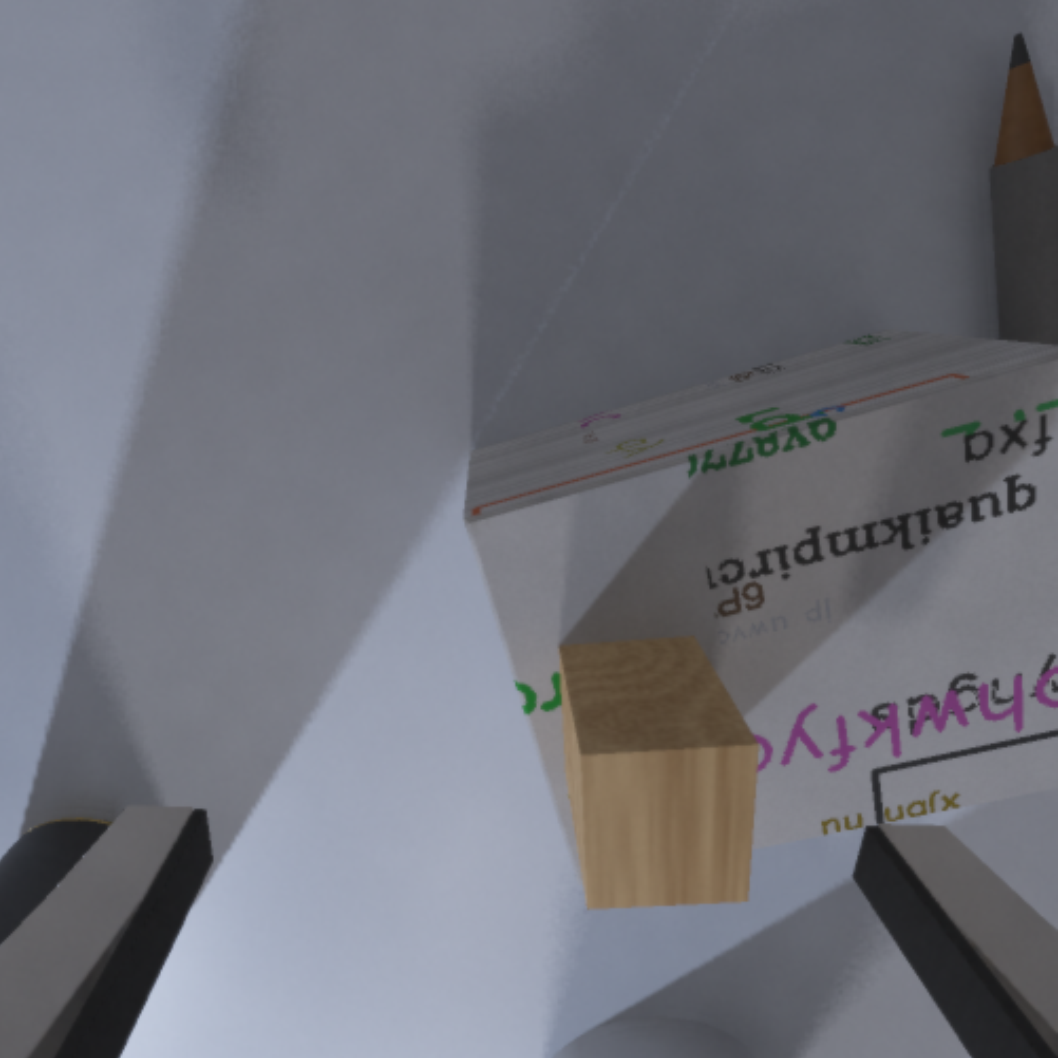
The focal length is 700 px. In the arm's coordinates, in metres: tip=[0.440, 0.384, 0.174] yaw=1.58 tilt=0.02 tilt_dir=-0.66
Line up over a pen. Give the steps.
Pen: at (1025, 210)
Spot straight below the gripper: (514, 614)
Error right in the image ≈ 0.090 m
Error up in the image ≈ 0.088 m
Image right, in the arm's axes = (cos(yaw), sin(yaw)) = (cos(1.58), sin(1.58)) = (-0.009, 1.000)
Image up, in the arm's axes = (-sin(yaw), cos(yaw)) = (-1.000, -0.009)
Move = error right × image right + error up × image up = 0.090 × (-0.009, 1.000) + 0.088 × (-1.000, -0.009) = (-0.089, 0.089) m
New position = tip + move = (0.440, 0.384) + (-0.089, 0.089) = (0.351, 0.473) m
Distance to move = √((-0.089)² + 0.089²) = 0.126 m
Already lined up (within 0.02 m)? 0.126 ≥ 0.02, so no
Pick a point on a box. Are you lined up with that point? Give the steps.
Box: at (807, 569)
Spot straight below the gripper: (514, 614)
Error right in the image ≈ 0.043 m
Error up in the image ≈ 0.034 m
Image right, in the arm's axes = (cos(yaw), sin(yaw)) = (cos(1.58), sin(1.58)) = (-0.009, 1.000)
Image up, in the arm's axes = (-sin(yaw), cos(yaw)) = (-1.000, -0.009)
Move = error right × image right + error up × image up = 0.043 × (-0.009, 1.000) + 0.034 × (-1.000, -0.009) = (-0.034, 0.043) m
New position = tip + move = (0.440, 0.384) + (-0.034, 0.043) = (0.406, 0.427) m
Distance to move = √((-0.034)² + 0.043²) = 0.055 m
Lined up (within 0.02 m)? 0.055 ≥ 0.02, so no
